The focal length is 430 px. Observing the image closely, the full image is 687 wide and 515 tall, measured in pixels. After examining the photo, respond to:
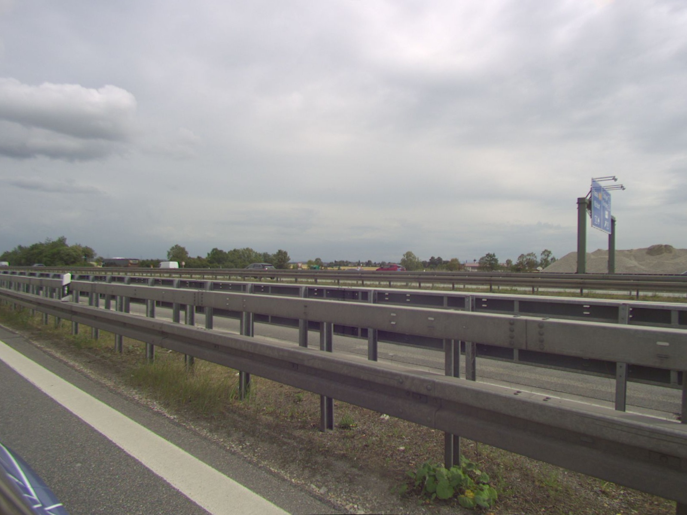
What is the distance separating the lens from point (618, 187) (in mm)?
40482

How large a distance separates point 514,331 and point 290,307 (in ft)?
25.2

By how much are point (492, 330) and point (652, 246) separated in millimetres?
81847

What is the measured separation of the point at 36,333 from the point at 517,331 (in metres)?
10.6

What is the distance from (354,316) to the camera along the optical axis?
12099 millimetres

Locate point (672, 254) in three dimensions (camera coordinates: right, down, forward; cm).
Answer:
(5587, -46, 7082)

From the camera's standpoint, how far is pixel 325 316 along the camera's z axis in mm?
11945

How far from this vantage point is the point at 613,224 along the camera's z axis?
46.5 meters

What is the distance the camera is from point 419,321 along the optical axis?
10.7 m

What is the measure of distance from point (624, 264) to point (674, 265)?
6620 millimetres

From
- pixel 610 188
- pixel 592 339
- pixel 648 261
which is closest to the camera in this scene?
pixel 592 339

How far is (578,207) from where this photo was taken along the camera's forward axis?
114 feet

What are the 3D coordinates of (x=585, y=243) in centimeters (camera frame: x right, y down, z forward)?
(1987, -107, 3445)

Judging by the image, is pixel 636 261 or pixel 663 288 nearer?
pixel 663 288

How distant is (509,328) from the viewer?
934 centimetres

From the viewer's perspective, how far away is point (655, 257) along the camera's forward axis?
71628 millimetres

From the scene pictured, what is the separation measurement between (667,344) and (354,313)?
7572 mm

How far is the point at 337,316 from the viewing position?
1185cm

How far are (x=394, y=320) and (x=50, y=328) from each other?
8305 mm

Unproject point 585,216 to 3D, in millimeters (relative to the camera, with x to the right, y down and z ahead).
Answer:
(19978, -3244, 34592)

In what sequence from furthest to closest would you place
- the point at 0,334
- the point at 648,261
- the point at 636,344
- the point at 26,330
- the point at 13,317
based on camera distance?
the point at 648,261 → the point at 13,317 → the point at 26,330 → the point at 0,334 → the point at 636,344

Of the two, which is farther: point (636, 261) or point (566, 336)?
point (636, 261)

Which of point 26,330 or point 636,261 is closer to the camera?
point 26,330
